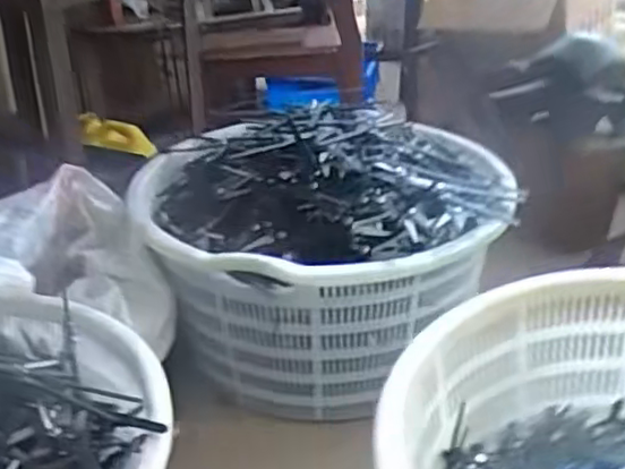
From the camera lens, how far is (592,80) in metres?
1.76

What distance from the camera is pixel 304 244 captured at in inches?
44.84

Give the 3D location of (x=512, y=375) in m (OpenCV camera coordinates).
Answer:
(0.260, 0.183, 0.980)

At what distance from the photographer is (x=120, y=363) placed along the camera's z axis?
0.94 metres

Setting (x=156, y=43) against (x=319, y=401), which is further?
(x=156, y=43)

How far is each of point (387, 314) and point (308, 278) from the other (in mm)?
152

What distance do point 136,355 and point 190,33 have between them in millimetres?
1077

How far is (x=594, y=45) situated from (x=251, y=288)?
3.526 feet

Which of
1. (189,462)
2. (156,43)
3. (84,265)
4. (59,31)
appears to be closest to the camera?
(189,462)

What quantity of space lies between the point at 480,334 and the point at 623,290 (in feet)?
0.67

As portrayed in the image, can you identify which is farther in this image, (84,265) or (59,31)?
(59,31)

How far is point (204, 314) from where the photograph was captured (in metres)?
1.19

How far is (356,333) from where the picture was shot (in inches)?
44.10

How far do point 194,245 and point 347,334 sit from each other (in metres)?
0.26

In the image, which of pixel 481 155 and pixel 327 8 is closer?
pixel 481 155

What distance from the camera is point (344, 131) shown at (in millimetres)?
1303

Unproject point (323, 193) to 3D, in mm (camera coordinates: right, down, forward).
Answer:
(16, -62, 1134)

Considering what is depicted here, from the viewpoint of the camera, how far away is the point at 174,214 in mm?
1350

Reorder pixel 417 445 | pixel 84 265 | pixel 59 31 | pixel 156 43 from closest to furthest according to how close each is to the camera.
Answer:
pixel 417 445
pixel 84 265
pixel 59 31
pixel 156 43

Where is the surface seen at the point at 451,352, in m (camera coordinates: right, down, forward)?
(0.167, 0.142, 0.908)

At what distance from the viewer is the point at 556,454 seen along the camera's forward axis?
0.92 m

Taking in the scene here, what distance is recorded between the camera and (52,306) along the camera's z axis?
1.03 metres

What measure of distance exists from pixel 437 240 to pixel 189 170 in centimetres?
53.3
